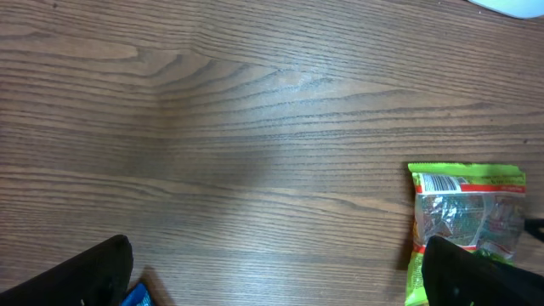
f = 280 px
What direction, left or right, puts the gripper in line with the packet seen at (469, 194)?

Right

Determine how far the end effector tips are from the barcode seen at (439, 183). Give it in mm. No need to be exact.

275 millimeters

How much farther forward along the gripper's axis is the packet seen at (469, 194) than the fingertips, in mm? No need to be exact.

186 millimeters

